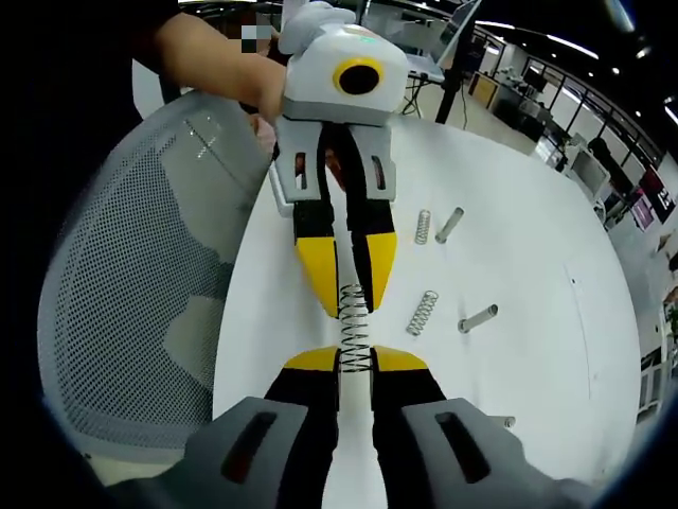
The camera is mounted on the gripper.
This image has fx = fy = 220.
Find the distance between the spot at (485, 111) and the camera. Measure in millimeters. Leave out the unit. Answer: 3435
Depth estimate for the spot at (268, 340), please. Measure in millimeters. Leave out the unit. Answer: 193
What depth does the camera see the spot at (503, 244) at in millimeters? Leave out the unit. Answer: 298
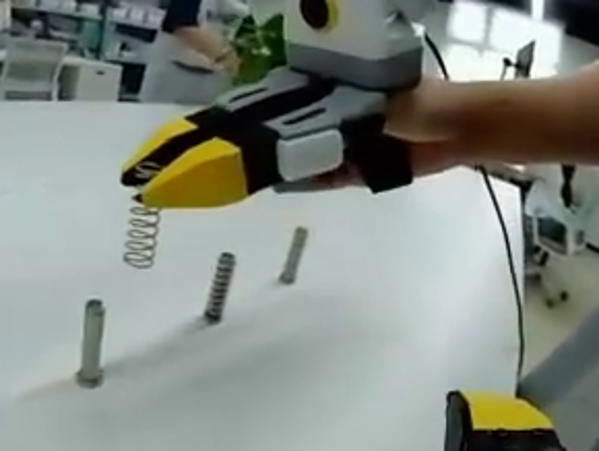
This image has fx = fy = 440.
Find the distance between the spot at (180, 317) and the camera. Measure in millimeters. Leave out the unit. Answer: 328
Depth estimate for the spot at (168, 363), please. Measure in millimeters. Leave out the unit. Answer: 276
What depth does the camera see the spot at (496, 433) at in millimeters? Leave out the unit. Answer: 87
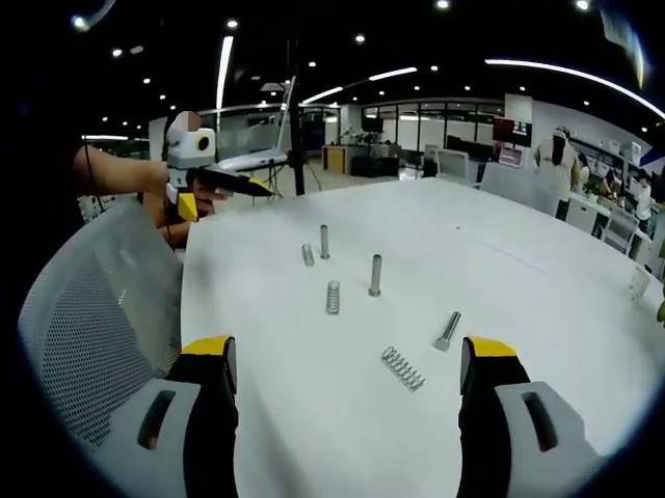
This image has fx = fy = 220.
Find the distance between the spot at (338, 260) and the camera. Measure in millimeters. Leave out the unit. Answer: 370
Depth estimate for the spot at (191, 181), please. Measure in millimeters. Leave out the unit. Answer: 281
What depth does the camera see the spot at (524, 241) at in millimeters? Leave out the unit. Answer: 428
